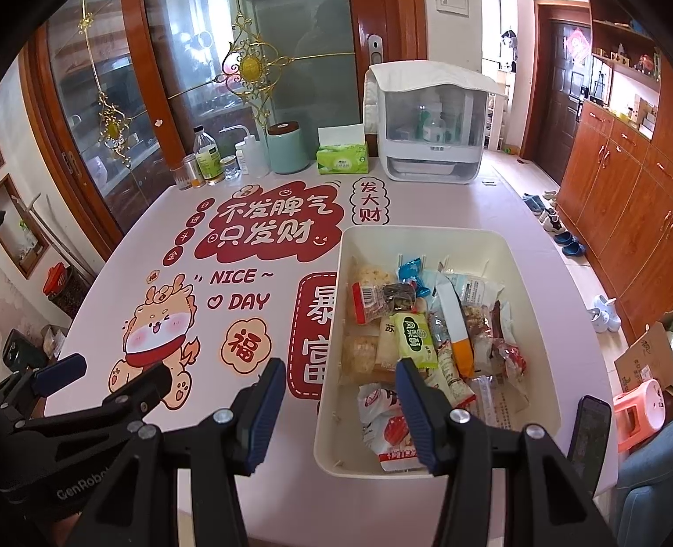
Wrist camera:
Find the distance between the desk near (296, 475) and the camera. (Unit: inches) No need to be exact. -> I'd estimate 9 inches.
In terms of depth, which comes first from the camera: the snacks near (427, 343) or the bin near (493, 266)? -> The closer one is the snacks.
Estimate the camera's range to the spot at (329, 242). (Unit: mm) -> Estimated at 493 millimetres.
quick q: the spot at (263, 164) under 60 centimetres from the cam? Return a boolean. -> False
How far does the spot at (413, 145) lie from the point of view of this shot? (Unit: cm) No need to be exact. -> I'd estimate 53 centimetres.
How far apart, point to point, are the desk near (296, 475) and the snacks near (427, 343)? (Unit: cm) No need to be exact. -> Looks like 21 centimetres.
